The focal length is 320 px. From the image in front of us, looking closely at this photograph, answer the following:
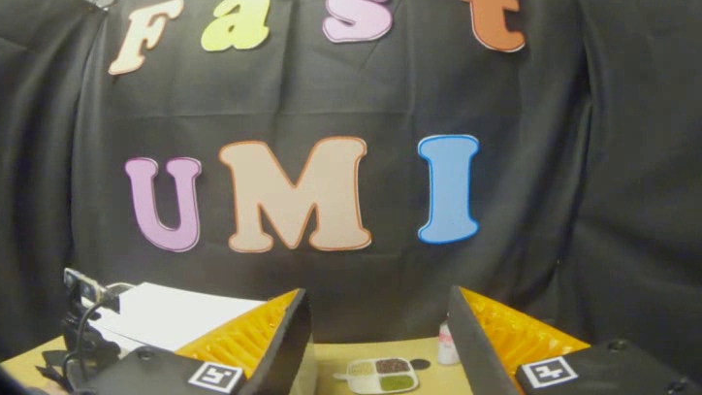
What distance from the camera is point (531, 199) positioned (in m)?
0.720

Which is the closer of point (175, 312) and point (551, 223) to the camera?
point (175, 312)

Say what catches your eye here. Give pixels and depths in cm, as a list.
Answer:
- white divided tray (382, 377): 61.8 cm

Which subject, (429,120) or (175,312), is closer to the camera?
(175,312)

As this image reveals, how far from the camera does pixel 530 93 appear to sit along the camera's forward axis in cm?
70.2

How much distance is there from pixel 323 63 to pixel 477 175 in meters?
0.510

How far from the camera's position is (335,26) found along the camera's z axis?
71.2cm

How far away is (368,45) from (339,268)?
0.651 meters

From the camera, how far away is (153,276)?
76.4 cm

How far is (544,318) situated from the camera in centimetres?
78.2

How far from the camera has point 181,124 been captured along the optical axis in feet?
2.412

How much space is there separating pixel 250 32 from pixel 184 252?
27.91 inches

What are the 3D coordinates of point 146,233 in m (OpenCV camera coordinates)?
(-0.586, 0.135, 0.750)

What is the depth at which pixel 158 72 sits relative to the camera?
72.8 centimetres

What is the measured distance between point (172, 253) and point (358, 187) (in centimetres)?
56.4

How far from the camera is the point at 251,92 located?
28.64 inches

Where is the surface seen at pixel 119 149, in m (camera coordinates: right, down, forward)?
(-0.701, -0.131, 0.735)

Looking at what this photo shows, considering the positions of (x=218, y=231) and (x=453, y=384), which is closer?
(x=453, y=384)
